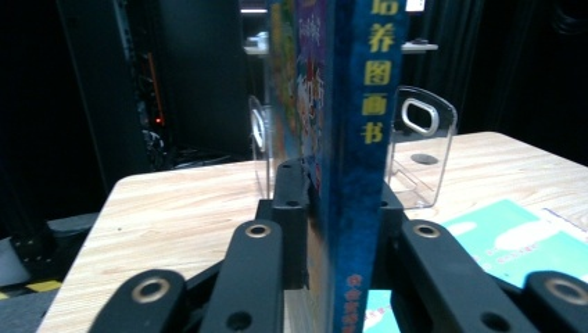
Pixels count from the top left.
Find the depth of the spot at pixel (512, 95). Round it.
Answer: roughly 137 cm
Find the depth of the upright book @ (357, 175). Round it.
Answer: roughly 6 cm
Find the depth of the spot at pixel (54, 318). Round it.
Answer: roughly 28 cm
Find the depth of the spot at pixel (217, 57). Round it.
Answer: roughly 163 cm
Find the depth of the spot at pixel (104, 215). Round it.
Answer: roughly 42 cm
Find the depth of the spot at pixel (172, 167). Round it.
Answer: roughly 189 cm
